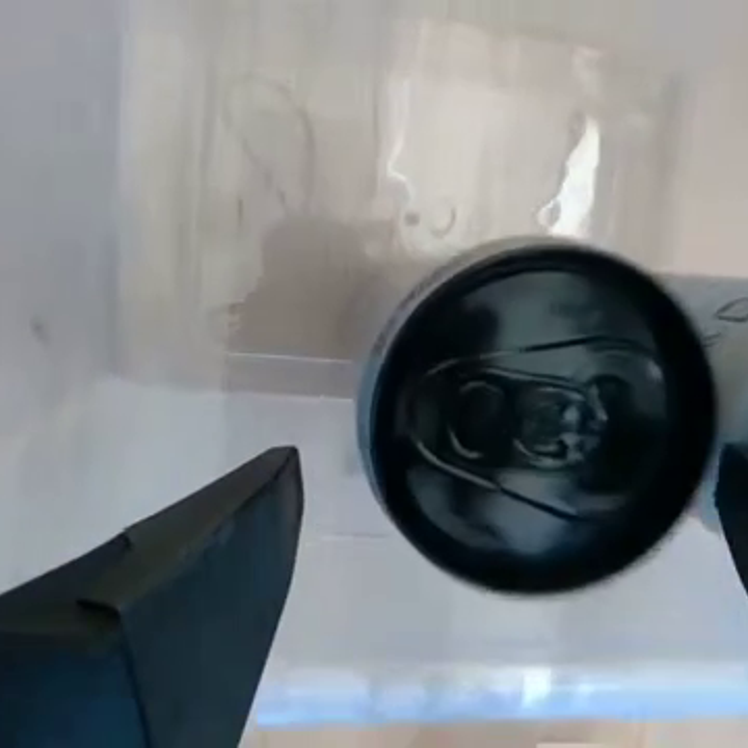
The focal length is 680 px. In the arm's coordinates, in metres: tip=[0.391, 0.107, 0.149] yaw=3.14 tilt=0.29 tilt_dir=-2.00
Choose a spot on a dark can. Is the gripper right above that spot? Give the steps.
Dark can: at (537, 416)
Where the gripper would land: (513, 488)
Offset right in the picture ~ 0.002 m
Offset up in the picture ~ 0.013 m
Picture right, in the arm's axes = (cos(yaw), sin(yaw)) = (cos(3.14), sin(3.14)) = (-1.000, 0.002)
Picture up, in the arm's axes = (-sin(yaw), cos(yaw)) = (-0.002, -1.000)
Move = offset right * picture right + offset up * picture up = 0.002 * (-1.000, 0.002) + 0.013 * (-0.002, -1.000) = (-0.002, -0.013) m
Goal = tip + move = (0.391, 0.107) + (-0.002, -0.013) = (0.389, 0.094) m
Length of the move = sqrt((-0.002)**2 + (-0.013)**2) = 0.013 m
Lined up (within 0.02 m)? 0.013 < 0.02, so yes
